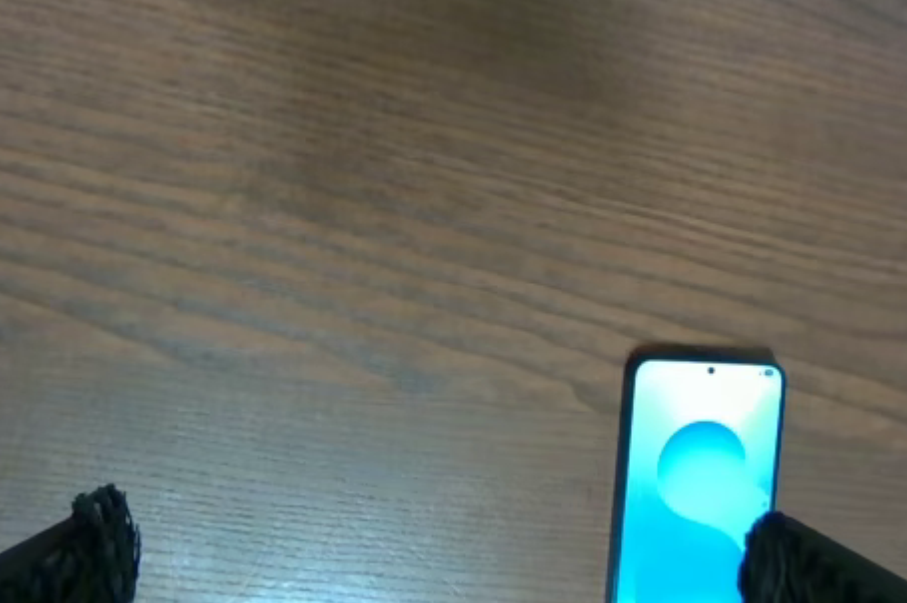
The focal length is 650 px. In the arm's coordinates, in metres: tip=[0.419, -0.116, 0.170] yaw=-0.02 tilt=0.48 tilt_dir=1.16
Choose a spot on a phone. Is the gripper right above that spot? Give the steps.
Phone: at (702, 410)
Where the gripper would land: (351, 397)
Gap right in the image ≈ 0.153 m
Gap up in the image ≈ -0.006 m
Image right, in the arm's axes = (cos(yaw), sin(yaw)) = (cos(-0.02), sin(-0.02)) = (1.000, -0.020)
Image up, in the arm's axes = (-sin(yaw), cos(yaw)) = (0.020, 1.000)
Move = gap right × image right + gap up × image up = 0.153 × (1.000, -0.020) + (-0.006) × (0.020, 1.000) = (0.153, -0.009) m
New position = tip + move = (0.419, -0.116) + (0.153, -0.009) = (0.572, -0.125) m
Distance to move = √(0.153² + (-0.009)²) = 0.153 m
Lined up (within 0.02 m)? 0.153 ≥ 0.02, so no
